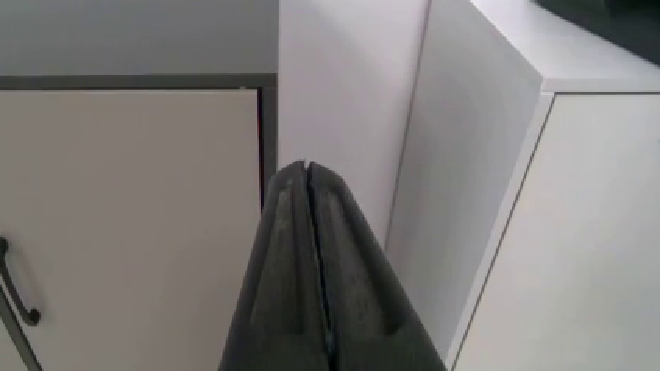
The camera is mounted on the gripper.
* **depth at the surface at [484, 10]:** 19 inches
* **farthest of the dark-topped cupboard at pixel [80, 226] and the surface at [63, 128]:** the dark-topped cupboard at pixel [80, 226]
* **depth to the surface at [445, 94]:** 23 inches
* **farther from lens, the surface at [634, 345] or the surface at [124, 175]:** the surface at [634, 345]
